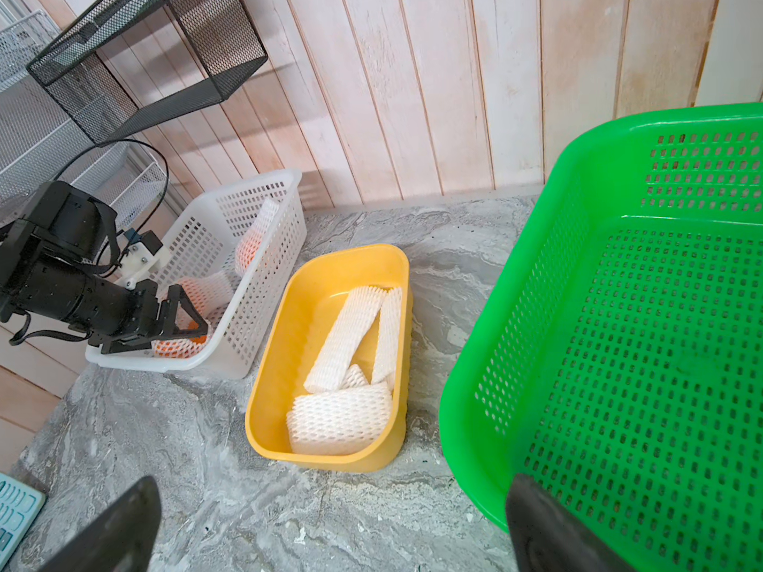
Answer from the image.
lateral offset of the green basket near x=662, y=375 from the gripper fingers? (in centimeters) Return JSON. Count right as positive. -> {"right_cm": 26.3}
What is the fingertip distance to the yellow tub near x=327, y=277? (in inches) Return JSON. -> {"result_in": 15.8}
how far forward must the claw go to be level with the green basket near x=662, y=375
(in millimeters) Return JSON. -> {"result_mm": 171}
